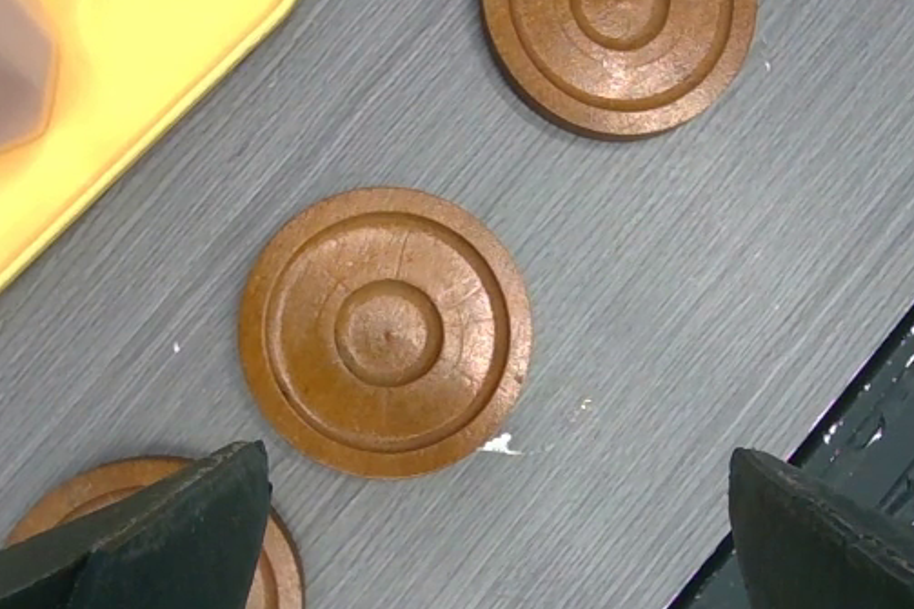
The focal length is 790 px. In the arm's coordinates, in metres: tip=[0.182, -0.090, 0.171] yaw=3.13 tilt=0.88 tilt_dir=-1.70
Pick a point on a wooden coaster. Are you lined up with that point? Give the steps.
Wooden coaster: pixel (618, 2)
Going straight down, the gripper lands at: (444, 412)
Gap right in the picture ≈ 0.068 m
Gap up in the picture ≈ 0.160 m
Picture right, in the arm's axes = (cos(yaw), sin(yaw)) = (cos(3.13), sin(3.13)) = (-1.000, 0.012)
Picture up, in the arm's axes = (-sin(yaw), cos(yaw)) = (-0.012, -1.000)
Move = gap right * picture right + gap up * picture up = 0.068 * (-1.000, 0.012) + 0.160 * (-0.012, -1.000) = (-0.070, -0.159) m
Target = tip + move = (0.182, -0.090) + (-0.070, -0.159) = (0.112, -0.249) m
Distance to move = sqrt((-0.070)^2 + (-0.159)^2) = 0.174 m
Lined up (within 0.02 m)? 0.174 >= 0.02, so no
